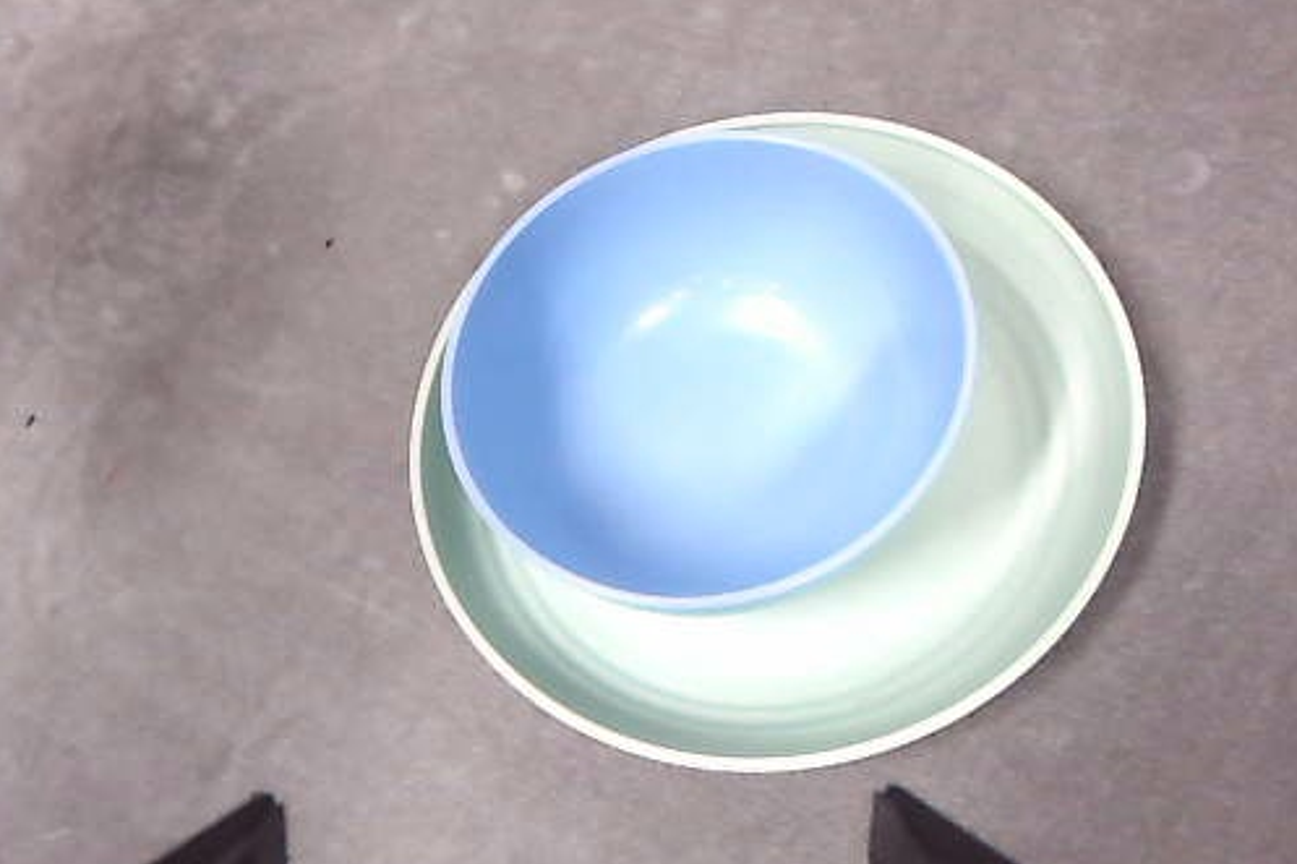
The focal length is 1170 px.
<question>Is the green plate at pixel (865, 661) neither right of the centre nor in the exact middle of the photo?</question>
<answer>no</answer>
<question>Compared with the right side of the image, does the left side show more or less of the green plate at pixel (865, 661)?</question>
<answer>less</answer>
